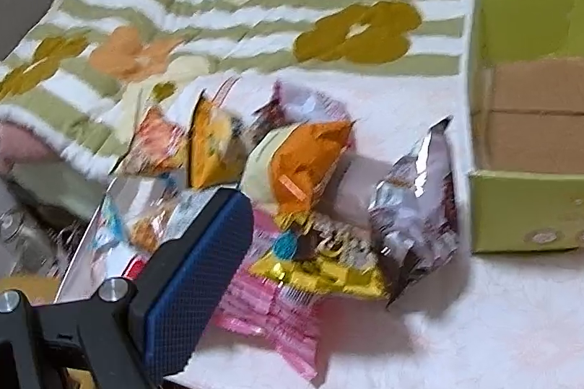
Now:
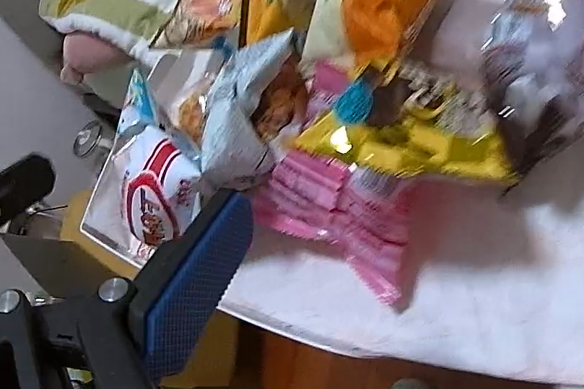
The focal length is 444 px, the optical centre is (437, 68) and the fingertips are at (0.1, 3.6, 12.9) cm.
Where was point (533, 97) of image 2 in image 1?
[400, 245]
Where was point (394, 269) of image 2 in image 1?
[312, 355]
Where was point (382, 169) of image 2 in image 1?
[302, 288]
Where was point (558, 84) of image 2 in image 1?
[415, 238]
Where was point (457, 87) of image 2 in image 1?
[351, 235]
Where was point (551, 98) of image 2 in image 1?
[410, 247]
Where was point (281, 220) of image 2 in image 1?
[226, 320]
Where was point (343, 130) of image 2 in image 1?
[279, 264]
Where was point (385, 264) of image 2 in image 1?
[305, 352]
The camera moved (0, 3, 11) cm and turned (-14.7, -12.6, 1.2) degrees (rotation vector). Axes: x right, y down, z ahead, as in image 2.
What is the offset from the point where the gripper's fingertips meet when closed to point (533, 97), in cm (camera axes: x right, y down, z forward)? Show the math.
Match in image 1: (400, 245)
Lens distortion: too large to triangulate
Estimated depth ~ 19.1 cm
Right of the camera = (x - centre x) * depth / focal length = (533 - 437) * 19.1 / 444 = 4.1 cm
Down from the camera = (y - centre y) * depth / focal length = (97 - 68) * 19.1 / 444 = 1.2 cm
From the fingertips = (right, down, depth) - fingertips = (4.1, 1.2, 19.1) - (0.1, 3.6, 12.9) = (4.0, -2.4, 6.2) cm
Between the fingers? no
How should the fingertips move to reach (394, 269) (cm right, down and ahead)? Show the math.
Match in image 1: (312, 355)
Lens distortion: too large to triangulate
Estimated depth ~ 22.3 cm
Right of the camera ~ -2.3 cm
Down from the camera ~ 11.0 cm
From the fingertips = (right, down, depth) - fingertips = (-2.3, 11.0, 22.3) - (0.1, 3.6, 12.9) = (-2.4, 7.4, 9.4) cm
Between the fingers? no
